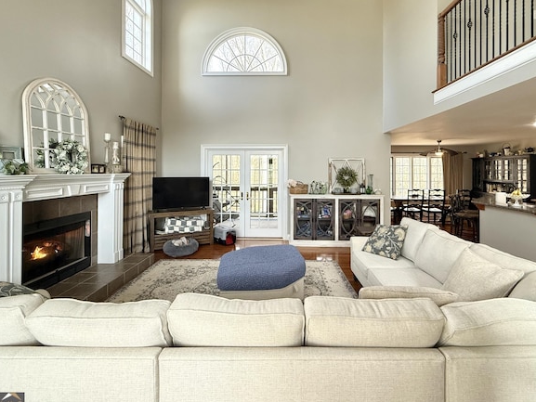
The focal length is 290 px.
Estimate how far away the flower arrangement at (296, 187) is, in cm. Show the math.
Edges: (287, 186), (308, 186)
Real size ≈ 40.1 cm
Apparent size = 308 − 287 = 21 px
Depth = focal length × real size / apparent size = 290 × 40.1 / 21 = 553.8 cm
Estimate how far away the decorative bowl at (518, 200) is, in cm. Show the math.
Edges: (508, 199), (527, 200)
Real size ≈ 28.5 cm
Apparent size = √((527 − 508)² + (200 − 199)²) = 19 px
Depth = focal length × real size / apparent size = 290 × 28.5 / 19 = 435.0 cm
